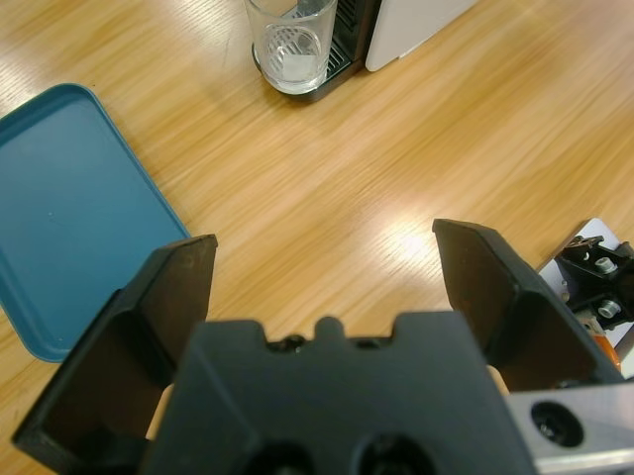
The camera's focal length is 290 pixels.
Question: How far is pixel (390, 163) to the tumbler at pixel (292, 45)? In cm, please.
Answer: My estimate is 14.2 cm.

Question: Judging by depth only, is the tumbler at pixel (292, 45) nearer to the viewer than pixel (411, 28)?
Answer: Yep

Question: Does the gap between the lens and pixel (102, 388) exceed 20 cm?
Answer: Nope

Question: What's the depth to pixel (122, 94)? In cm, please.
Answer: 29.6 cm from the camera.

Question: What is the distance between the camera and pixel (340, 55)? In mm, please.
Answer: I'd say 290 mm.

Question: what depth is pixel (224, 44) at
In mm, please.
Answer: That's 311 mm.

